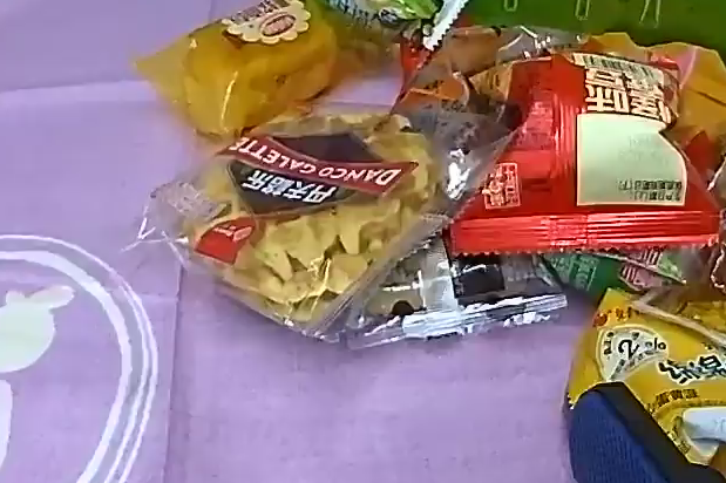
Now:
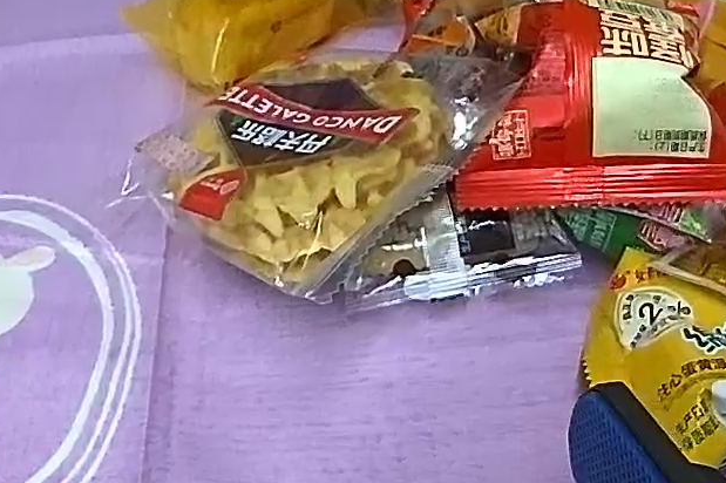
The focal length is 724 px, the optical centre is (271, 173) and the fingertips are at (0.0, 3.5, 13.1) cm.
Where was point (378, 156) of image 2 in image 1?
[379, 206]
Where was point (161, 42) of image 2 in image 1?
[170, 91]
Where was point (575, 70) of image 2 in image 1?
[561, 126]
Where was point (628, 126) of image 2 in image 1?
[609, 177]
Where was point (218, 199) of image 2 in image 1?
[231, 245]
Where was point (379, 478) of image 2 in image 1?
out of view
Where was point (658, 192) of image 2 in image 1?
[637, 238]
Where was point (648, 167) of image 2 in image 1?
[627, 214]
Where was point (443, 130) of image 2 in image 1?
[439, 181]
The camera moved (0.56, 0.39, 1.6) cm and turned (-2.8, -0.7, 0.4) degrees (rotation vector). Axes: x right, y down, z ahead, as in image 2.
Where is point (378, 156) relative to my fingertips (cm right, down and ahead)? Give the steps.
Match in image 1: (379, 206)
Lens distortion: small
Corrected for the turn = (379, 206) rotated by (2.8, 0.7, -0.4) degrees = (388, 170)
Parallax in y = 170 - 156 = 14 px
Pixels from centre = 170 - 173 = -3 px
Depth = (focal length * move down - pixels from centre * move ahead) / parallax = (724 * 0.39 - (-3) * 1.6) / 14 = (282.36 - (-4.8)) / 14 = 287.16 / 14 = 20.5 cm
Right of the camera = (x - centre x) * depth / focal length = (378 - 271) * 20.5 / 724 = 3.0 cm
Down from the camera = (y - centre y) * depth / focal length = (156 - 173) * 20.5 / 724 = -0.5 cm
Offset = (right, down, depth) - fingertips = (3.0, -0.5, 20.5) - (0.0, 3.5, 13.1) = (3.0, -4.0, 7.4) cm
Between the fingers? no
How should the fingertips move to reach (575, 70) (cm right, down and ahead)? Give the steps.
Match in image 1: (561, 126)
Lens distortion: too large to triangulate
Estimated depth ≈ 18.9 cm
Right of the camera ≈ 8.5 cm
Down from the camera ≈ -2.9 cm
Offset = (right, down, depth) - fingertips = (8.5, -2.9, 18.9) - (0.0, 3.5, 13.1) = (8.5, -6.4, 5.8) cm
Between the fingers? no
